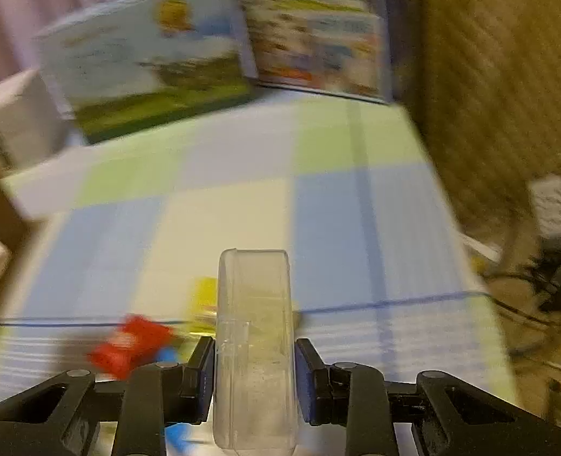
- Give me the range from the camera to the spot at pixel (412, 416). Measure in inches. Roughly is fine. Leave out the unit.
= 3
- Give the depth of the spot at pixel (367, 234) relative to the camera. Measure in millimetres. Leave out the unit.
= 365
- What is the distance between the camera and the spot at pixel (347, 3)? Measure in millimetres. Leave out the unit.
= 435
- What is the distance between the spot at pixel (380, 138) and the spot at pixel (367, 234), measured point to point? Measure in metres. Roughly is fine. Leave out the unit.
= 0.16
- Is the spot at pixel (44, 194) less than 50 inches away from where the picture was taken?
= Yes
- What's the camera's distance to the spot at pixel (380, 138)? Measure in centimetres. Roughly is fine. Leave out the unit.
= 46
